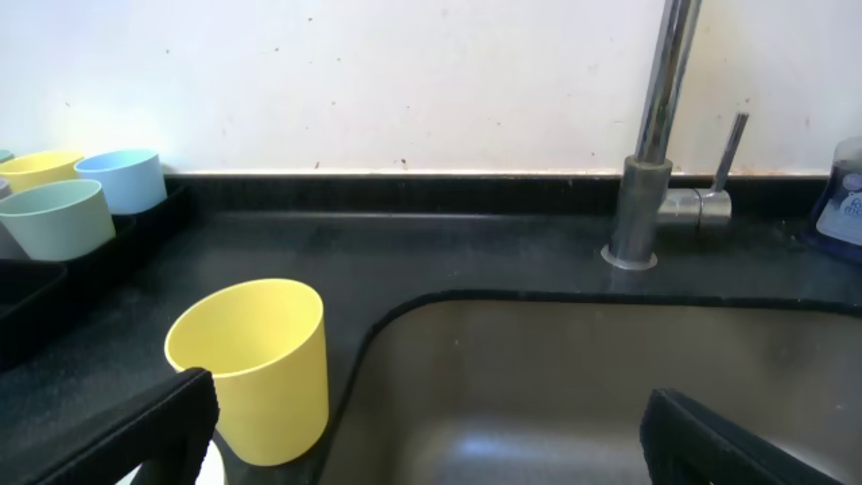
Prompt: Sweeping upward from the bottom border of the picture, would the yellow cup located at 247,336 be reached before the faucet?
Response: yes

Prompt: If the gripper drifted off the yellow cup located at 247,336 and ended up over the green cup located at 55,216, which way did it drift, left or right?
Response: left

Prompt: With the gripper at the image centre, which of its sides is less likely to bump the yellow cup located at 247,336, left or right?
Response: right

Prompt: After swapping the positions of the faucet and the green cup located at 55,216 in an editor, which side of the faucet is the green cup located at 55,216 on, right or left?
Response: right

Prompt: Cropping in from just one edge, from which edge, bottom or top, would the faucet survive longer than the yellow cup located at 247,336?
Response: bottom

